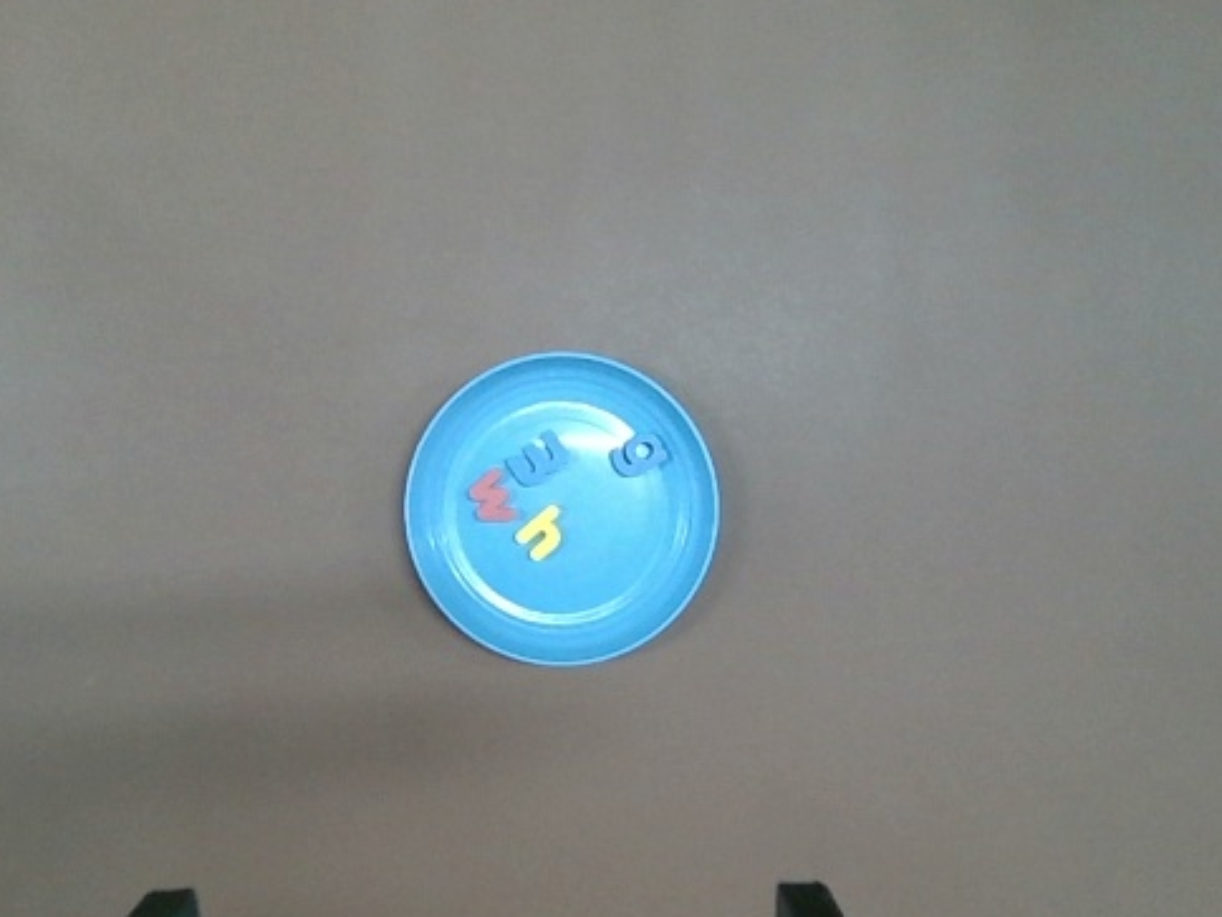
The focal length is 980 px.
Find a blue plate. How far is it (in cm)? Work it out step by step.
Pixel: (564, 488)
Edge pixels: (405, 509), (718, 509)
Span in the image = 718 − 405 = 313 px
Actual span ≈ 19.7 cm
Depth = focal length × actual span / span in the image = 980 × 19.7 / 313 = 61.7 cm
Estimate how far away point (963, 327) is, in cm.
62.9
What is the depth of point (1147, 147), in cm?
61.8
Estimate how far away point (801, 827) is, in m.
0.662
